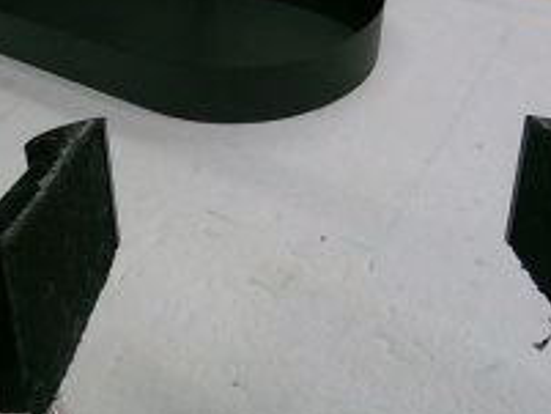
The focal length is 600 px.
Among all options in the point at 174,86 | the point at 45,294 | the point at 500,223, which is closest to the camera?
the point at 45,294

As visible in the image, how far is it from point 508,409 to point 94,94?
228 millimetres

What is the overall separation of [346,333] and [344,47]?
13.6 cm

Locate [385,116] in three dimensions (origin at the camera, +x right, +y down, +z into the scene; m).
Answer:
(0.051, -0.042, 0.277)

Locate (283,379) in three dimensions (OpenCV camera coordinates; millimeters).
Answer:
(2, 51, 178)

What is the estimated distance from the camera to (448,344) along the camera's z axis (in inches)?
7.35

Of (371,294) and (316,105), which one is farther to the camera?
(316,105)

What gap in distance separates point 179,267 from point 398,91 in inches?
5.79

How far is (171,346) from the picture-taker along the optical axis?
187mm

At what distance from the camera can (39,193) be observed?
0.267ft

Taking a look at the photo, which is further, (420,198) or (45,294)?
(420,198)

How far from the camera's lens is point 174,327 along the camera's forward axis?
0.19 m

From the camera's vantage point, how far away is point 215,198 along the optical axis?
0.775ft

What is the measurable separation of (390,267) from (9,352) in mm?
154

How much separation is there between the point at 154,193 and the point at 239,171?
36 mm

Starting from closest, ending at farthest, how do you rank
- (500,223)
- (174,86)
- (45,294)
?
(45,294) → (500,223) → (174,86)

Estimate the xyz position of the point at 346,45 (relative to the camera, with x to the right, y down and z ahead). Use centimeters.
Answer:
(3.2, -7.3, 26.8)

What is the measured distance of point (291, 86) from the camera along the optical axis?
0.26m

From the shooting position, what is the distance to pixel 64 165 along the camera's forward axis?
8.9 centimetres

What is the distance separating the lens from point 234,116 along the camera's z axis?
0.27 metres

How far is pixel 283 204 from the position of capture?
234 mm

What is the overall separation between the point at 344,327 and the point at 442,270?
0.04m

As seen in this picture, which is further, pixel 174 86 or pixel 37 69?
pixel 37 69
